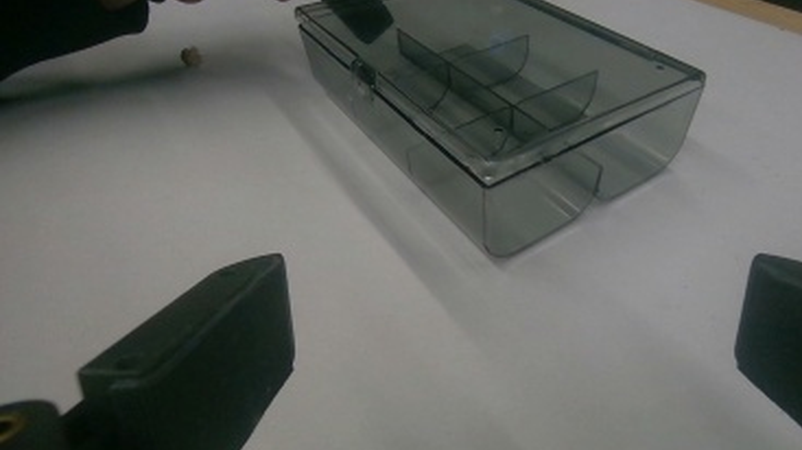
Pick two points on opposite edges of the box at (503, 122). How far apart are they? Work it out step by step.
Actual span ≈ 20.4 cm
Edges: (302, 33), (642, 183)
Span in the image = √((642 - 302)² + (183 - 33)²) = 372 px
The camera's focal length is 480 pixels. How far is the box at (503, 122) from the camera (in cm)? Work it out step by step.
Distance = focal length · actual span / span in the image = 480 · 20.4 / 372 = 26.3 cm
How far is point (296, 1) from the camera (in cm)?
41.7
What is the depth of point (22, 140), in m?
0.270
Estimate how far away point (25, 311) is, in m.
0.186
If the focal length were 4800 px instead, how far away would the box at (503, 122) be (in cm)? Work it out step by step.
Distance = focal length · actual span / span in the image = 4800 · 20.4 / 372 = 263.2 cm
